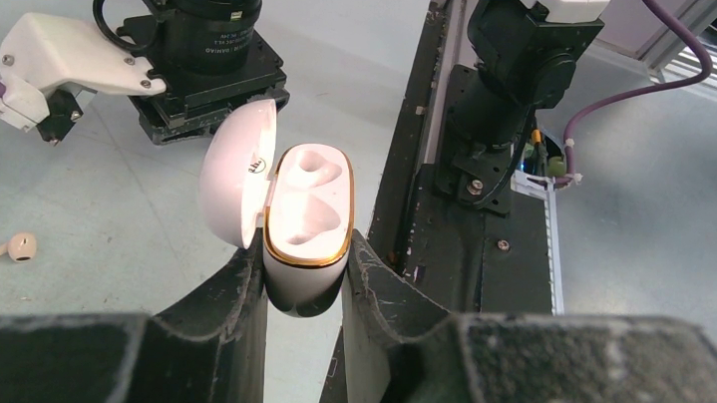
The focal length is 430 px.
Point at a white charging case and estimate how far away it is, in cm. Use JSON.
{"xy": [300, 197], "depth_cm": 11.8}
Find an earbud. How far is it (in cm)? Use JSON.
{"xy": [22, 246], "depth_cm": 26.2}
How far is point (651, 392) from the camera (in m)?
0.031
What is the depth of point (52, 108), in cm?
21.4
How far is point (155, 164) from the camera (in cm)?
33.4
